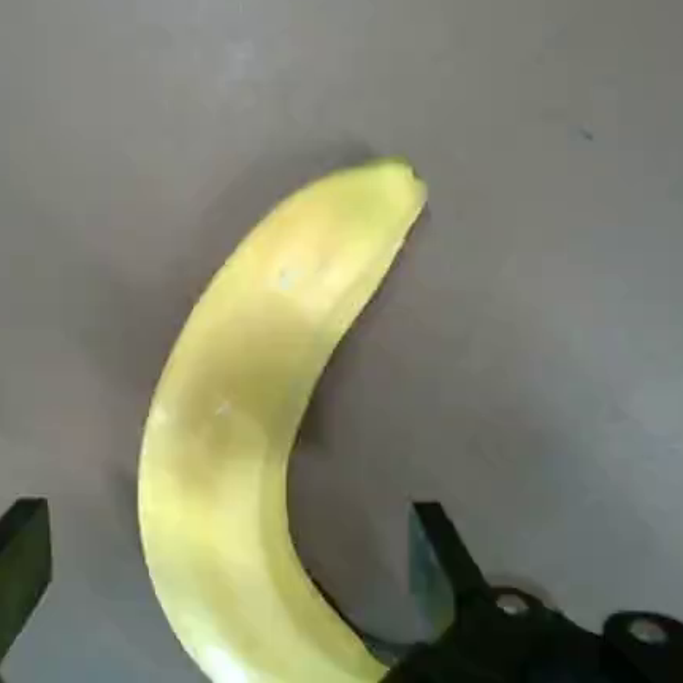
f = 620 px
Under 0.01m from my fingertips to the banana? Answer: no
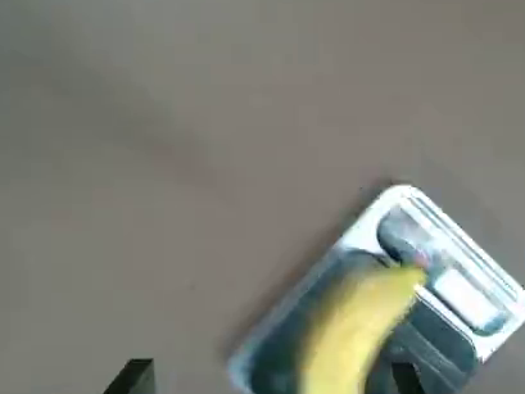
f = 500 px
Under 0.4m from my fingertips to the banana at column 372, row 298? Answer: yes
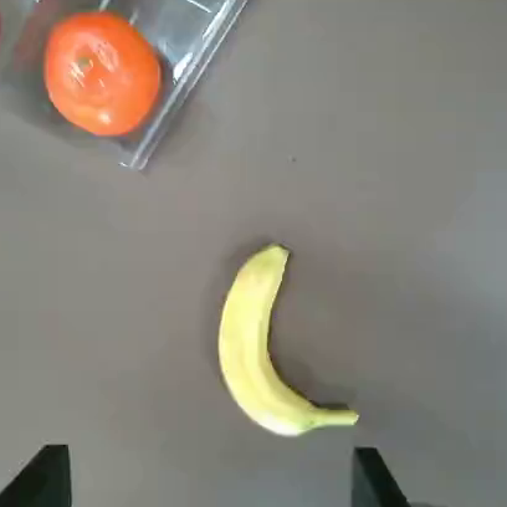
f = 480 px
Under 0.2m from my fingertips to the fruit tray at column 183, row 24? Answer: no
